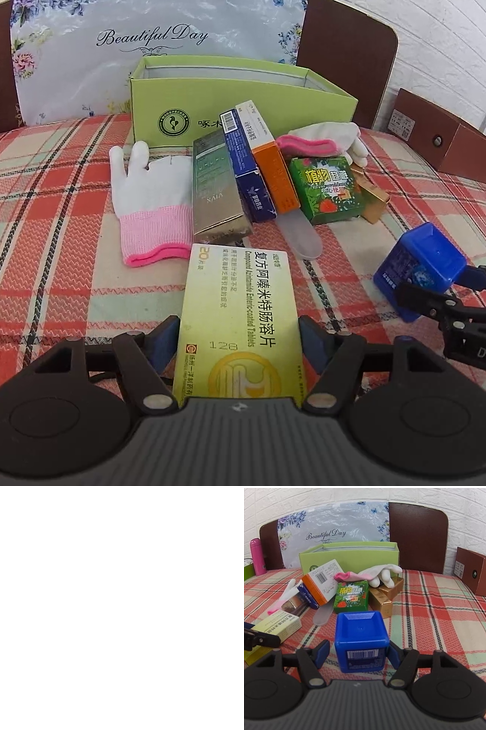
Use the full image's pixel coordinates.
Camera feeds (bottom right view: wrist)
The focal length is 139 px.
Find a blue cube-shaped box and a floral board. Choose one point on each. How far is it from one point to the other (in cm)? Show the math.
Blue cube-shaped box: pixel (361, 637), depth: about 11.5 cm
Floral board: pixel (334, 533), depth: about 44.7 cm
Gap across the image: about 31.5 cm
Depth gap = 44.7 - 11.5 = 33.2 cm
Total distance = sqrt(gap across the image^2 + depth gap^2) = sqrt(31.5^2 + 33.2^2) = 45.8 cm
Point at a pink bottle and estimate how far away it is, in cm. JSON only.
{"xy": [257, 557], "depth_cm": 51.0}
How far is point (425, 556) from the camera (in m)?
0.41
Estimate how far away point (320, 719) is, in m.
0.04
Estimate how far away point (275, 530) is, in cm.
48.1
